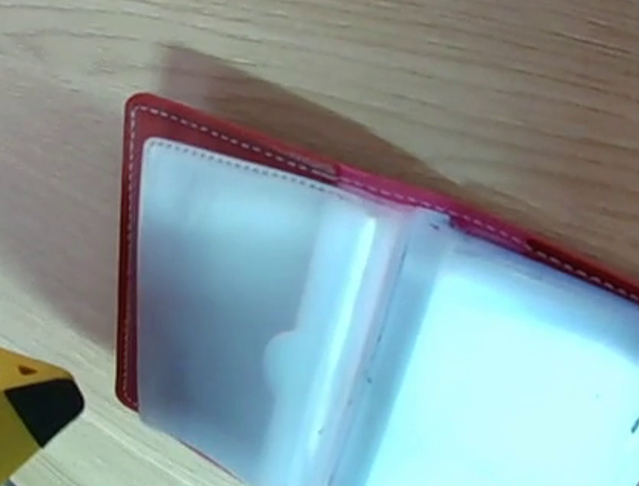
* **far object the spot at x=475, y=196 vs the spot at x=334, y=460:** the spot at x=334, y=460
* **less depth (the spot at x=476, y=246 vs the spot at x=62, y=59):** the spot at x=476, y=246
* **the spot at x=254, y=409 depth value:** 16.6 centimetres
* **the spot at x=344, y=11 camera range:** 13.4 centimetres
